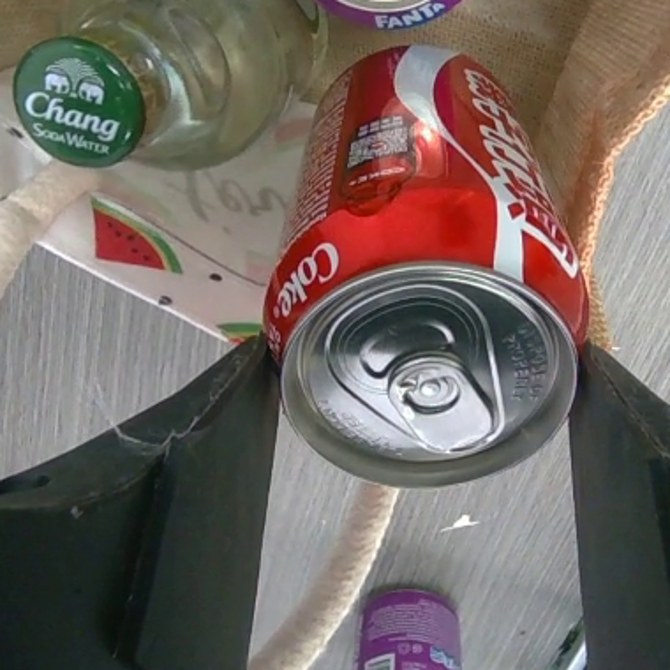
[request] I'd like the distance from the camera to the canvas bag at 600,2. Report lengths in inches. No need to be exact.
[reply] 10 in
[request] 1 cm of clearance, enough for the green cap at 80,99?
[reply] No
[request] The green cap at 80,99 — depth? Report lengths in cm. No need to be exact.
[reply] 14 cm
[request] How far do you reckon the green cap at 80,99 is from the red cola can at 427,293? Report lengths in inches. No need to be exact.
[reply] 3 in
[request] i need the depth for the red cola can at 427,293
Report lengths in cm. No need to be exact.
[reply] 12 cm
